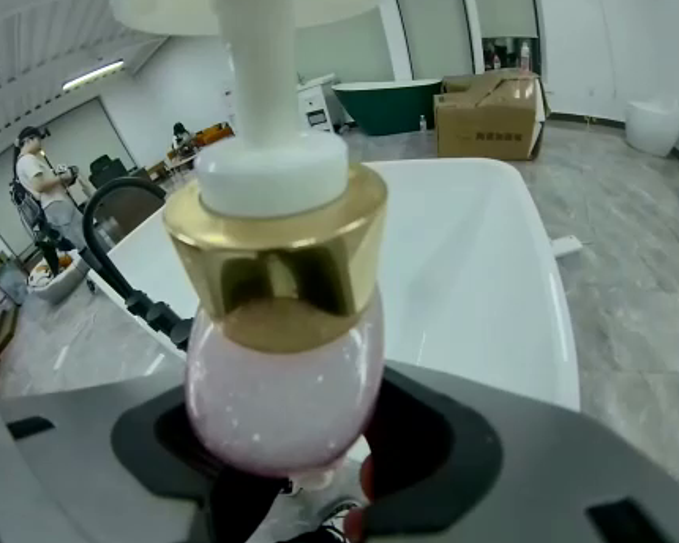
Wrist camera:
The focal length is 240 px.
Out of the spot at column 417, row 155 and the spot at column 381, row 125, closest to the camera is the spot at column 417, row 155.
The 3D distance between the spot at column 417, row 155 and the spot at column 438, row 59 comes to 166cm.
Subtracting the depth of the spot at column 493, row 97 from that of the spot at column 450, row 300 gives -52cm.
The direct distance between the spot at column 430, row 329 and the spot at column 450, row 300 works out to 11cm.
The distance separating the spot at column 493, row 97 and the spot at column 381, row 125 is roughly 140cm.
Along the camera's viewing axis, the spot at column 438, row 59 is 221cm out.
